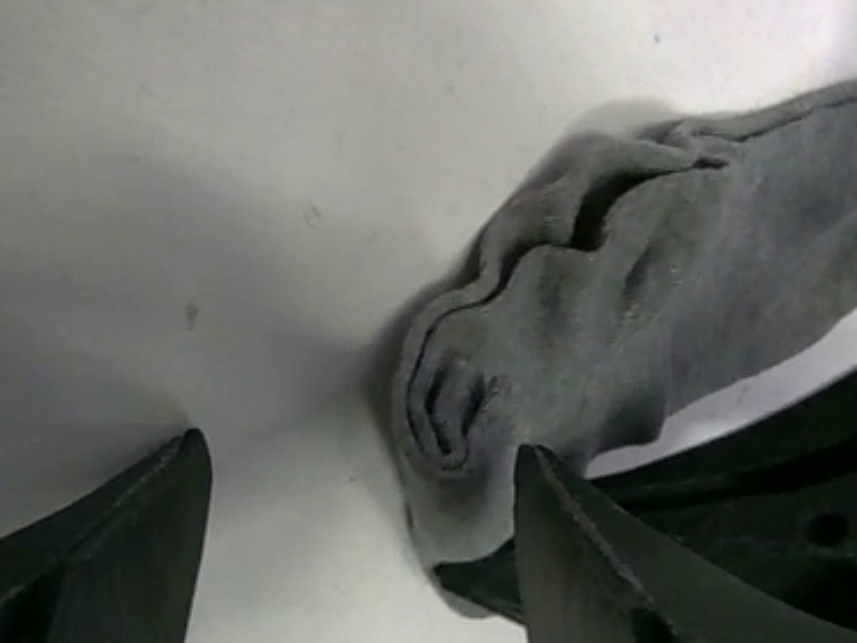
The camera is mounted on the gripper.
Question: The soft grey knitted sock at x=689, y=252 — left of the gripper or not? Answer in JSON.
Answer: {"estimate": false}

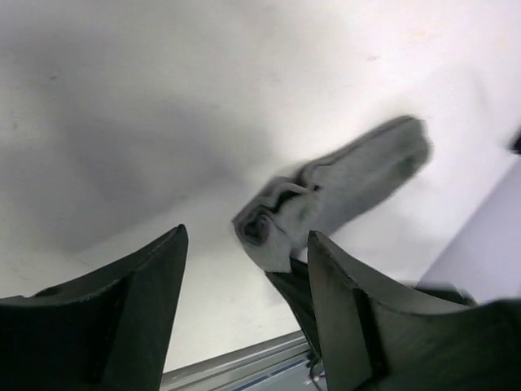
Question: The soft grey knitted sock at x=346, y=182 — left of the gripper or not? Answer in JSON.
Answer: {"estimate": false}

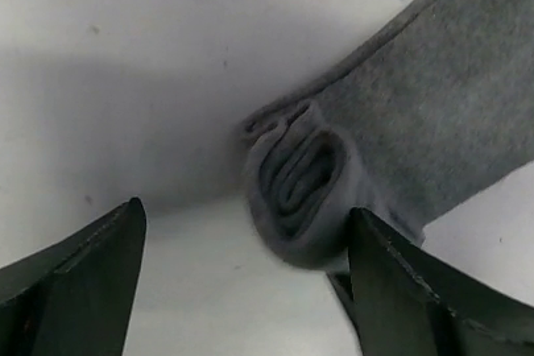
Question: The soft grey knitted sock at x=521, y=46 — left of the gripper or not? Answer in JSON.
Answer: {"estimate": false}

